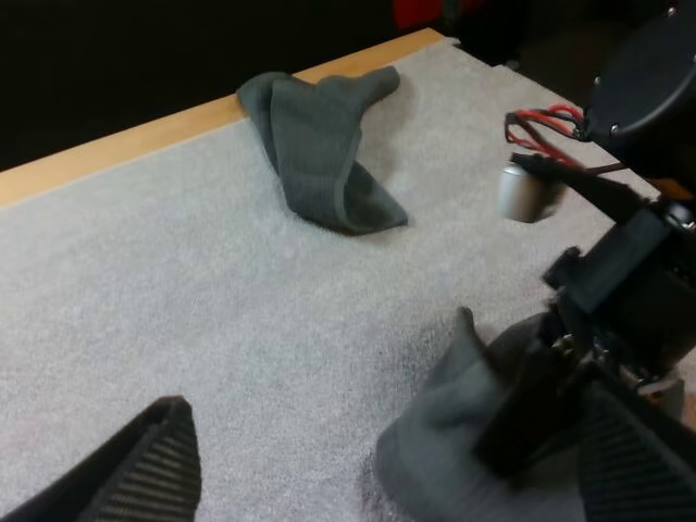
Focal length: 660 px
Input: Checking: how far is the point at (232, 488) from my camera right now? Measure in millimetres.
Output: Close to 419 millimeters.
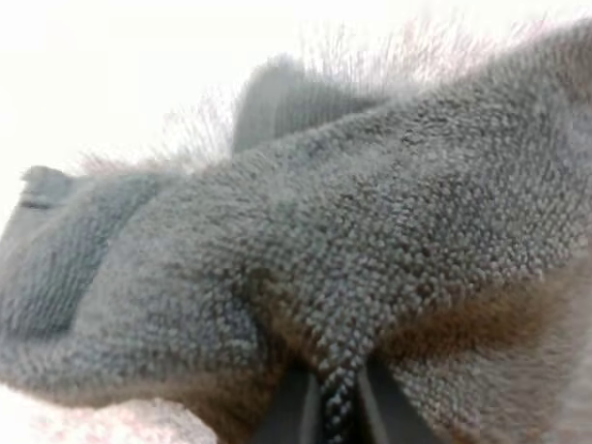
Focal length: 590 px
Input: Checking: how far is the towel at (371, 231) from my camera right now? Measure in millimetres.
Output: Close to 119 millimeters.
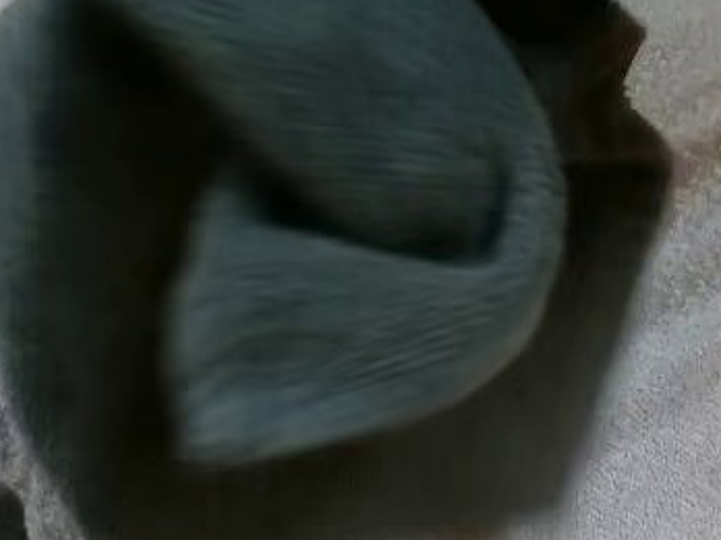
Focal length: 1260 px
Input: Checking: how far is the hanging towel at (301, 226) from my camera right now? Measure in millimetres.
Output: Close to 223 millimeters.
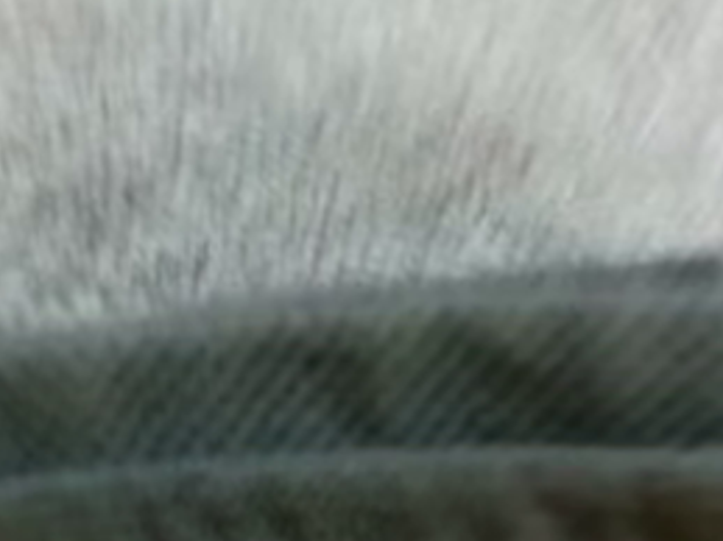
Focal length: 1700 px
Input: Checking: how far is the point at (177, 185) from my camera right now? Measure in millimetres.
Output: Close to 184 millimeters.
